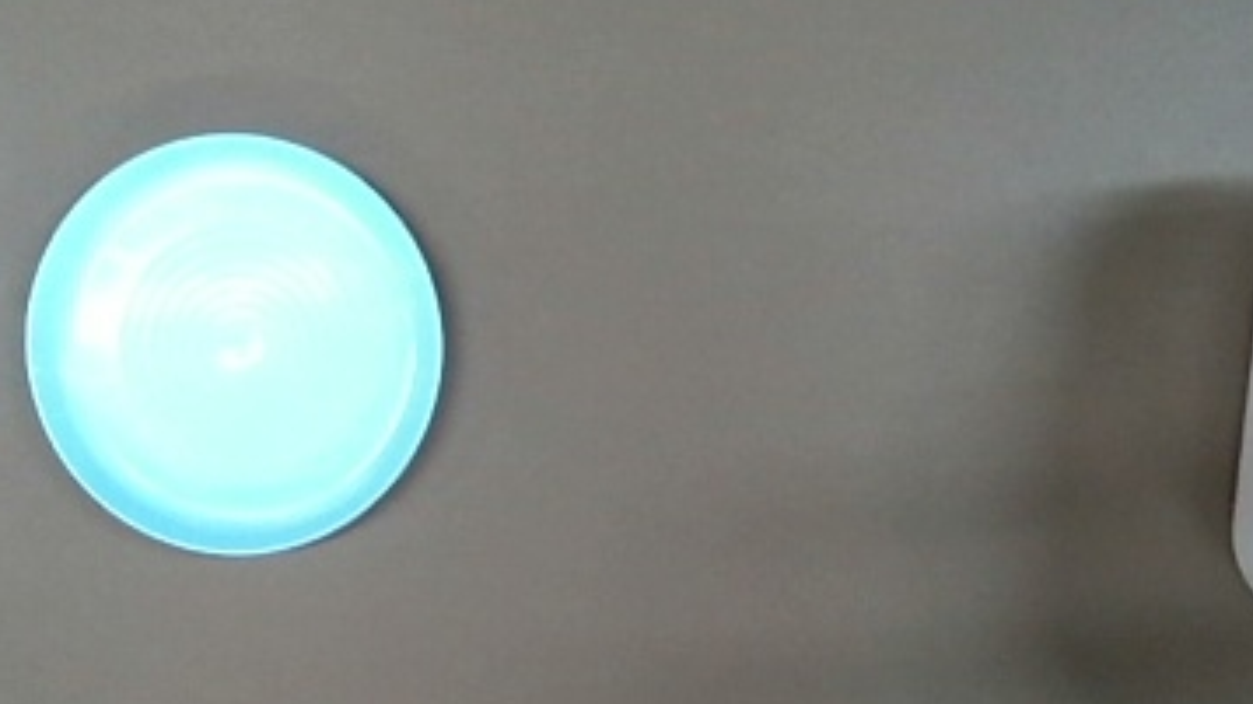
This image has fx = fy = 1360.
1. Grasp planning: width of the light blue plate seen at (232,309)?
18.4cm.
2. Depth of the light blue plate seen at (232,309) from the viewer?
60.9cm.
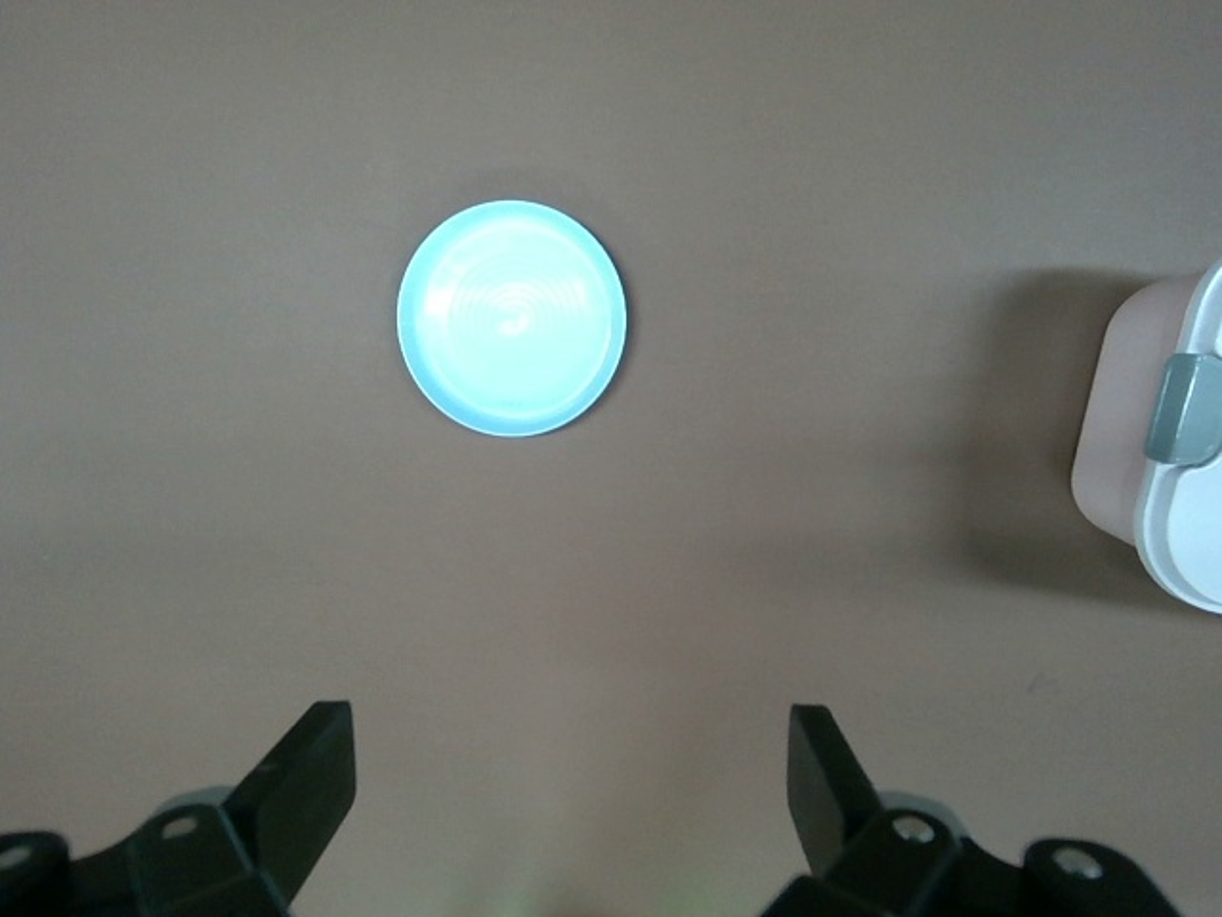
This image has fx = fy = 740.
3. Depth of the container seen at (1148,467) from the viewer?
44.7cm.
